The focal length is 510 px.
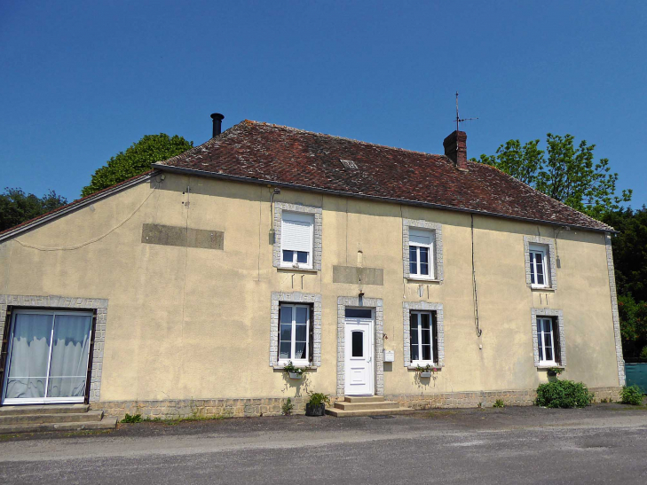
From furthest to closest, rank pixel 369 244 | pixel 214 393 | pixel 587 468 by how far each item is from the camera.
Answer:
pixel 369 244 → pixel 214 393 → pixel 587 468

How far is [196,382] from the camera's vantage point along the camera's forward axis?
35.5ft

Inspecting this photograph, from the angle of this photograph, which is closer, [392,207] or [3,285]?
[3,285]

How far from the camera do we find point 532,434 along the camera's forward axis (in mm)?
9339

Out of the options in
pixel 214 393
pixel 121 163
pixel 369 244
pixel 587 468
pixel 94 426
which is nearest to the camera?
pixel 587 468

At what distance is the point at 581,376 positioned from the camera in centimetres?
1480

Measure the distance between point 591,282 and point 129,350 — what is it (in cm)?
1323

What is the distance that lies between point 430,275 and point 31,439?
961 centimetres

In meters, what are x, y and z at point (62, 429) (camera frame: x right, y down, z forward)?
(-4.62, 3.32, 9.05)

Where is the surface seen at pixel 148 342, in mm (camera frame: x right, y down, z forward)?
(-3627, 2080, 10598)

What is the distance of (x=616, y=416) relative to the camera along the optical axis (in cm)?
1205

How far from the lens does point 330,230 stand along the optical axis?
1264 cm

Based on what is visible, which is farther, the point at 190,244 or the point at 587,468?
the point at 190,244

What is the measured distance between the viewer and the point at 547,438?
29.4ft

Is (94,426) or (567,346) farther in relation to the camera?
(567,346)

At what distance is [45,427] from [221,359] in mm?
3477

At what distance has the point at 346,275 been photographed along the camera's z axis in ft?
41.3

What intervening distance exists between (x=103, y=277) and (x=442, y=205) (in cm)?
860

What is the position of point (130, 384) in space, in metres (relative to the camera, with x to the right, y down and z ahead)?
(-3.92, 2.87, 10.34)

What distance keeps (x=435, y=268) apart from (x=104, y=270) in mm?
8161

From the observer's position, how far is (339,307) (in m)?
12.4

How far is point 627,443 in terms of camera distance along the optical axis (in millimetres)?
8505

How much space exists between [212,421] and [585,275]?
11.7m
